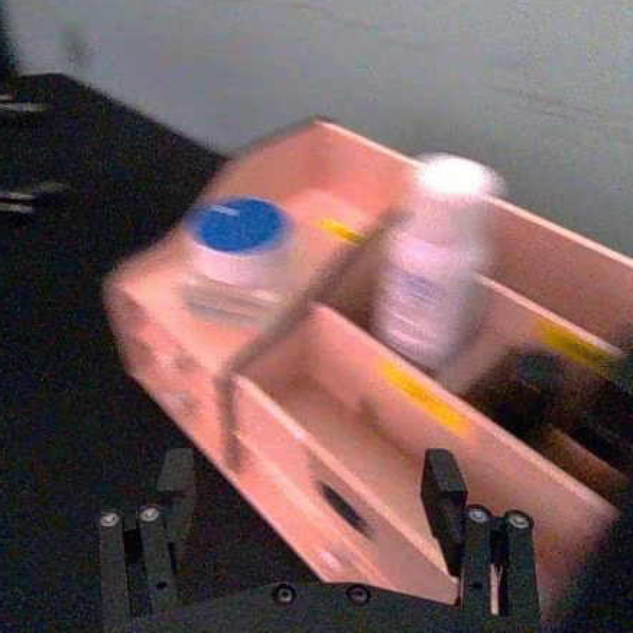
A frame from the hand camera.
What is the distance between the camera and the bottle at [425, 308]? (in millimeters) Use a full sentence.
The bottle at [425, 308] appears at a camera distance of 265 mm.

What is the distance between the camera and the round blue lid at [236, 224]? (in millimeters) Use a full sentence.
The round blue lid at [236, 224] appears at a camera distance of 304 mm.

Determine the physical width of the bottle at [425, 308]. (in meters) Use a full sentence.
Measured across, the bottle at [425, 308] comes to 0.043 m.

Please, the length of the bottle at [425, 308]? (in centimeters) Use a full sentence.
Based on the photo, the length of the bottle at [425, 308] is estimated at 10.1 cm.

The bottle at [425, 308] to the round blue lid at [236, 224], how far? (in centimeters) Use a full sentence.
The bottle at [425, 308] and the round blue lid at [236, 224] sit about 10.8 cm from each other.

